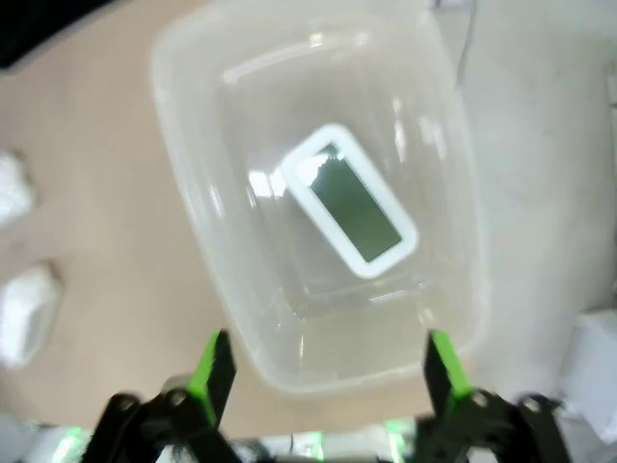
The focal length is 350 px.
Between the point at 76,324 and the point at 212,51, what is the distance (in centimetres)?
40.4

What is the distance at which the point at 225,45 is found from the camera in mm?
264

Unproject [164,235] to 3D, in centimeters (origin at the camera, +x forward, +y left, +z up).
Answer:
(36.6, 16.0, 0.3)

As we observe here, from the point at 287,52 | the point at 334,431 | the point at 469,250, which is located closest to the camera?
the point at 469,250

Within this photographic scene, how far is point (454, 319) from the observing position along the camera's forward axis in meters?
0.31

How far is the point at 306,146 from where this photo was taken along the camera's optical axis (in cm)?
30.6

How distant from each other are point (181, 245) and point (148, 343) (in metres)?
0.15

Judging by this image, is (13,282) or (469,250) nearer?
(469,250)

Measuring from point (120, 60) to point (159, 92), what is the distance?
155 millimetres

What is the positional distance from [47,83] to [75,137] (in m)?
0.09

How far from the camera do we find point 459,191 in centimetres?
27.1

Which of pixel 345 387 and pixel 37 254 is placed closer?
pixel 345 387

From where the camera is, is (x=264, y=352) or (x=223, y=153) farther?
(x=223, y=153)

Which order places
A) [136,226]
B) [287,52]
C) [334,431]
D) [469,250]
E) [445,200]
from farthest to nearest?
[334,431] > [136,226] > [445,200] > [287,52] > [469,250]

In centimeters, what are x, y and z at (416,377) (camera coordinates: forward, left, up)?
(40.7, -13.8, -17.6)

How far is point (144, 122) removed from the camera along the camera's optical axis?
330 mm

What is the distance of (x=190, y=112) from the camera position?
257 mm

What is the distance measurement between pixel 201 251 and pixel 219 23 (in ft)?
0.77

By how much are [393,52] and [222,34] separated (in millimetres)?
164

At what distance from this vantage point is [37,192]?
35.6 cm

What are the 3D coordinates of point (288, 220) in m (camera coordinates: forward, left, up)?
(0.355, 0.020, 0.019)

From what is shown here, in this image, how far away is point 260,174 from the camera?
0.34 metres

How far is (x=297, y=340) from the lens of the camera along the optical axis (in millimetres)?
365
